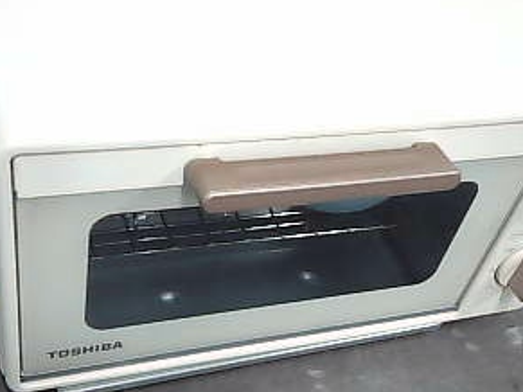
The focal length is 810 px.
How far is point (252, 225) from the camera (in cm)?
52.0
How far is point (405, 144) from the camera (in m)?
0.414
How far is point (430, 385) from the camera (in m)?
0.564
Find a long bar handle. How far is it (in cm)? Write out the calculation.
Position in the image: (324, 177)
Edge pixels: (184, 188), (456, 168)
Size in pixels = sqrt((456 - 184)^2 + (188 - 168)^2) = 273 px
True size: about 13.8 cm
Depth = focal length * true size / size in pixels = 810 * 13.8 / 273 = 40.9 cm
